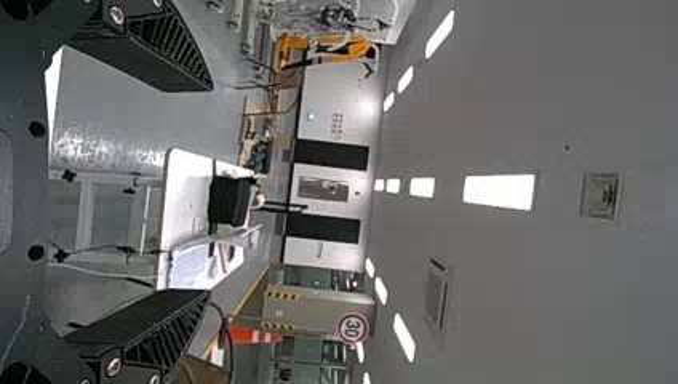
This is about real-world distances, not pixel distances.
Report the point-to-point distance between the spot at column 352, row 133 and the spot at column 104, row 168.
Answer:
25.0ft.
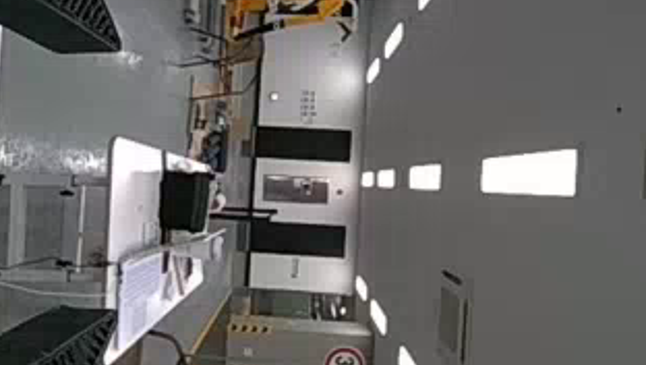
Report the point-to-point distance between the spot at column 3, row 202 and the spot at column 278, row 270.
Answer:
23.5ft.
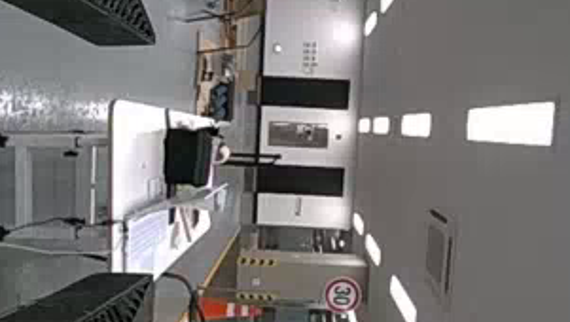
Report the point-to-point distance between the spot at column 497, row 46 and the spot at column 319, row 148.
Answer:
19.7ft.
